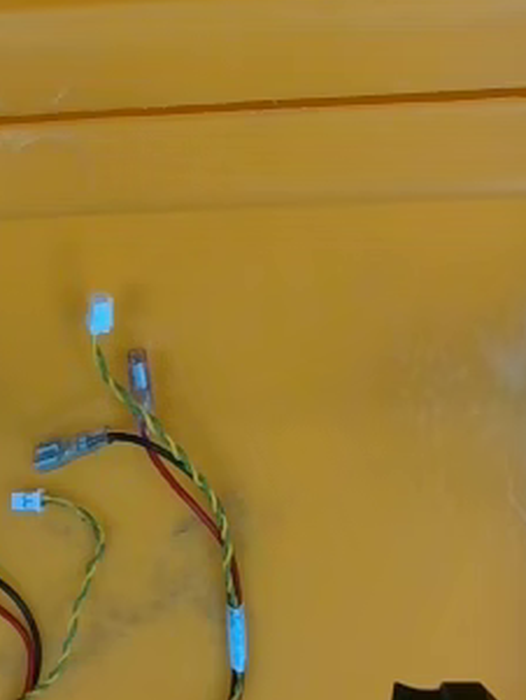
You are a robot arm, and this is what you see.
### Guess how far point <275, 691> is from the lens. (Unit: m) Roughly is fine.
Estimated at 0.28m.

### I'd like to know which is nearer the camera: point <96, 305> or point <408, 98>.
The nearer one is point <408, 98>.

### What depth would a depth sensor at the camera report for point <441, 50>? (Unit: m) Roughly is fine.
Looks like 0.12m.

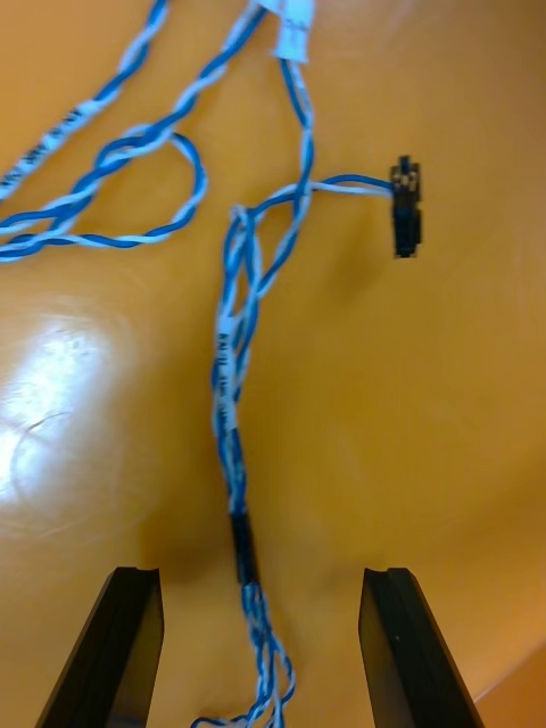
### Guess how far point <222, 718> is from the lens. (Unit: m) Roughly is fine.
Estimated at 0.13m.

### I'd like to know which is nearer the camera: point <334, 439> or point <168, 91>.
The nearer one is point <168, 91>.

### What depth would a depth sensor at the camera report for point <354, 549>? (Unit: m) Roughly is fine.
Looks like 0.11m.

